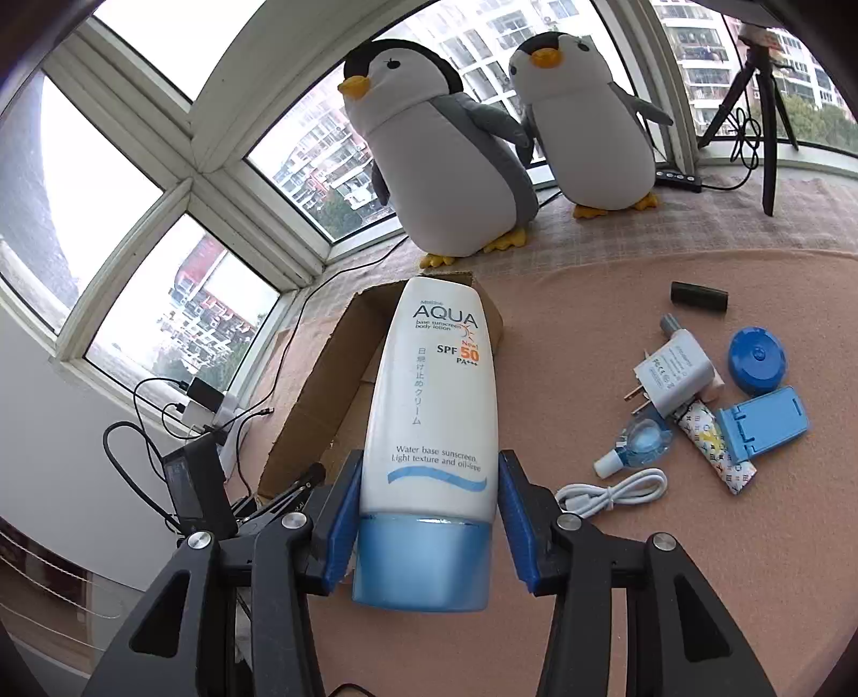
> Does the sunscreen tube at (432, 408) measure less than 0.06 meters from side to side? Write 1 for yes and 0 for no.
1
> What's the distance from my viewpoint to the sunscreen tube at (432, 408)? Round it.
11 centimeters
